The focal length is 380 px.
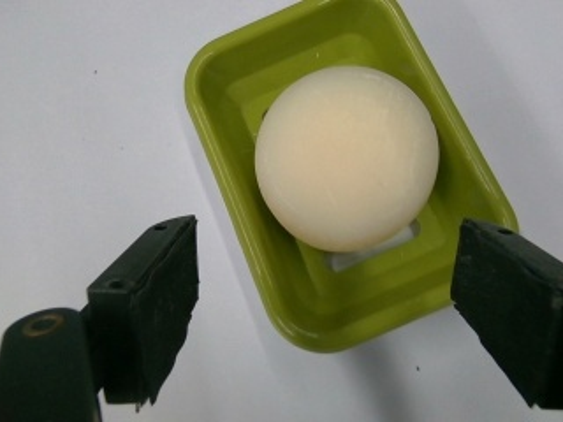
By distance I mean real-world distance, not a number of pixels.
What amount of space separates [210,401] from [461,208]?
131 mm

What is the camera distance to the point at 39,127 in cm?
19.8

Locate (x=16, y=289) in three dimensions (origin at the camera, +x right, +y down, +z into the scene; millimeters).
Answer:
(-127, 38, 184)

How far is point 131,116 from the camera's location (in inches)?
7.55

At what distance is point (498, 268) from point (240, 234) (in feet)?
0.282

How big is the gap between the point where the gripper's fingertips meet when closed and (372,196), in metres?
0.027

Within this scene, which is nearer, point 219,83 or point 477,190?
point 477,190

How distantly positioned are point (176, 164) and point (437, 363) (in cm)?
14.5

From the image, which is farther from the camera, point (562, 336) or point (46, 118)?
point (46, 118)

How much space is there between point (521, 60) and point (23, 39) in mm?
254

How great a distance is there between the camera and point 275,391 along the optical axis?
0.160 metres

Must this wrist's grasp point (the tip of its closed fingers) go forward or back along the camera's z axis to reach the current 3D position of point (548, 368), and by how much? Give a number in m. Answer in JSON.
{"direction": "back", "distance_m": 0.046}

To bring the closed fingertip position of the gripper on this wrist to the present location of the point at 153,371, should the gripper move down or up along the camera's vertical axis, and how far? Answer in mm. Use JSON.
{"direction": "down", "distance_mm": 22}

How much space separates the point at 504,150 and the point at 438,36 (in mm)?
62

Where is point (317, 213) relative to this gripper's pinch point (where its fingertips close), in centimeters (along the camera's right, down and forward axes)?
(0.2, -0.8, 1.6)

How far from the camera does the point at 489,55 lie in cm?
17.4

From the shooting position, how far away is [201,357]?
0.546ft

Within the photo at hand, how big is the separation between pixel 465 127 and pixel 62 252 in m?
0.185

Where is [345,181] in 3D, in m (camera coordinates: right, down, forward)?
(0.021, -0.010, 0.127)

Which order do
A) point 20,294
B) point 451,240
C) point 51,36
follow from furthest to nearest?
1. point 51,36
2. point 20,294
3. point 451,240

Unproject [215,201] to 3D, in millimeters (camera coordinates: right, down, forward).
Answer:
(-31, -4, 178)

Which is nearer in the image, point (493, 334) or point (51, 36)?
point (493, 334)

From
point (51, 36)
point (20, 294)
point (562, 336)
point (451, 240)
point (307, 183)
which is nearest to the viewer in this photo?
point (562, 336)

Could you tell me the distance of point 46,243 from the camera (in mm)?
186

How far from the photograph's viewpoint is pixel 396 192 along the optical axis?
0.410 feet

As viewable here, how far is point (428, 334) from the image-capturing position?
156 mm

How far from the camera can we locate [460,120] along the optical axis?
0.450ft
